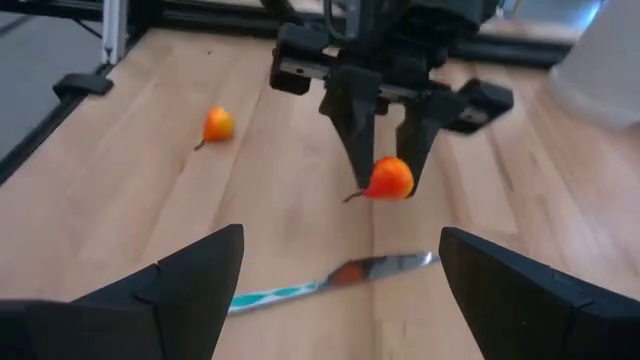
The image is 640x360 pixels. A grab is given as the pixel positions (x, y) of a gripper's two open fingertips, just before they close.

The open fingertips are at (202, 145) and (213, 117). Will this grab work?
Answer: Yes

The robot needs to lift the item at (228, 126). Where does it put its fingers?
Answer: [[191, 130], [245, 134]]

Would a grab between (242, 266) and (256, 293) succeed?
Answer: No

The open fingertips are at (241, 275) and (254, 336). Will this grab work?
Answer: Yes

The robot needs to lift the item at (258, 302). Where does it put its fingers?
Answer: [[255, 286], [262, 316]]

